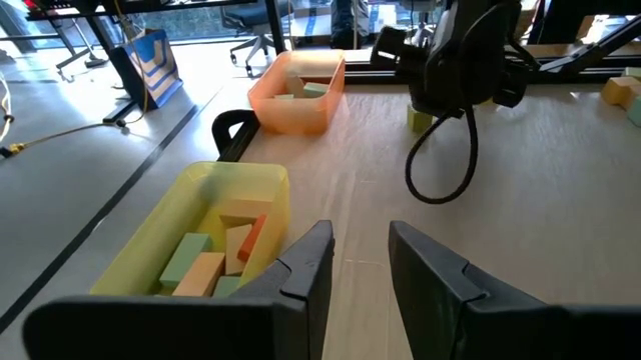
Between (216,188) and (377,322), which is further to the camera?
(216,188)

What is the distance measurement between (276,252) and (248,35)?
3252 mm

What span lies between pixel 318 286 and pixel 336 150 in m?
0.410

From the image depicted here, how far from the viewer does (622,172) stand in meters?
0.380

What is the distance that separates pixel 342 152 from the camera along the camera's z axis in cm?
47.2

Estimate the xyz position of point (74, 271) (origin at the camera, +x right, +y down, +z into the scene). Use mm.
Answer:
(-1134, 403, 1461)

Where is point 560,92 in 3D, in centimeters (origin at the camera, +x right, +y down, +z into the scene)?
(38.5, -14.8, 52.1)

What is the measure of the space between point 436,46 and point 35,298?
1.832 m

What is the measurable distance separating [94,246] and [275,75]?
1503 mm

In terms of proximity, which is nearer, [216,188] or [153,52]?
[216,188]

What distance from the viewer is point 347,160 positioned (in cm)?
45.6

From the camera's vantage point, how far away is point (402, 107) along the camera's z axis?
54.2 centimetres

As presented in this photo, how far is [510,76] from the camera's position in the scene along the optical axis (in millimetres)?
358

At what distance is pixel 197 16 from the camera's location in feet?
10.152

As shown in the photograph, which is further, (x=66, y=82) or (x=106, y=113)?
(x=66, y=82)

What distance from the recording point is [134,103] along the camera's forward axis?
101.65 inches

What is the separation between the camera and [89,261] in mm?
1491

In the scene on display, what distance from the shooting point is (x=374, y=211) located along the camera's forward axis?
15.00 inches

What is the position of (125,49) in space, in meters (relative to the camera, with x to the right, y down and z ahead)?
(-1.400, -0.948, 2.270)

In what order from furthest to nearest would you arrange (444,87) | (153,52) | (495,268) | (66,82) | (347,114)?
1. (66,82)
2. (153,52)
3. (347,114)
4. (495,268)
5. (444,87)

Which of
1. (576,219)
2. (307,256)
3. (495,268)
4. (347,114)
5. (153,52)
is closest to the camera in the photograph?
(307,256)

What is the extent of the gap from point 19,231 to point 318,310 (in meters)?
2.291

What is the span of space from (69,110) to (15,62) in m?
1.654
